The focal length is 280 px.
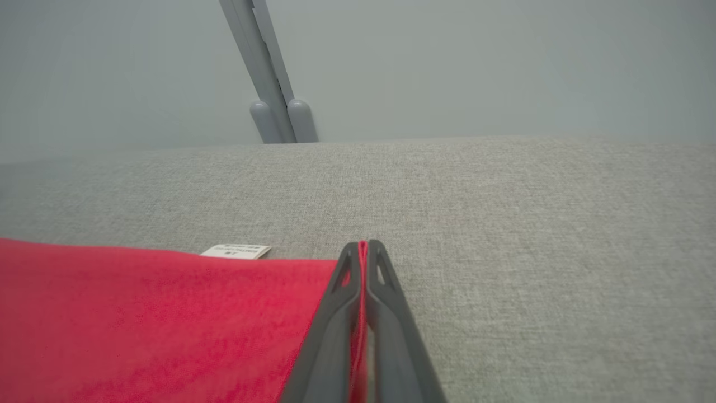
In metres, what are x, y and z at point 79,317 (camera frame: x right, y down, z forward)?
(-0.117, 0.040, 0.111)

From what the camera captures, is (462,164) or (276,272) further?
(462,164)

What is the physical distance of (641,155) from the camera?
162 millimetres

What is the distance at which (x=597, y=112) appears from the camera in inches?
16.79

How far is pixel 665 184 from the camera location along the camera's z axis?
14.3cm

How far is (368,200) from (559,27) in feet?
1.323

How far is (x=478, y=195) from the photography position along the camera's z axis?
0.487ft

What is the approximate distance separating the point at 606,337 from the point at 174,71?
605 millimetres

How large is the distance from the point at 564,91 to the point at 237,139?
57.3cm

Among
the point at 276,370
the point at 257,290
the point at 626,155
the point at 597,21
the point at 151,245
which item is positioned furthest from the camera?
the point at 597,21

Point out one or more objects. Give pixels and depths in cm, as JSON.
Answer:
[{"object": "care label", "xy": [236, 252], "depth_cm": 13.0}]

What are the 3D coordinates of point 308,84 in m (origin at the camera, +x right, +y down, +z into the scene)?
(-0.080, -0.227, 0.447)

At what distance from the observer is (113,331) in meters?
0.107

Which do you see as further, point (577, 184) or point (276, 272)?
point (577, 184)

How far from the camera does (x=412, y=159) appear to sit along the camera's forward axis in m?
0.178

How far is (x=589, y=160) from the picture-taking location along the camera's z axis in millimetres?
163

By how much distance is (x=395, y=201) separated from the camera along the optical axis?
151mm

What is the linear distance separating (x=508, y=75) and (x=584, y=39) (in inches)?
3.88
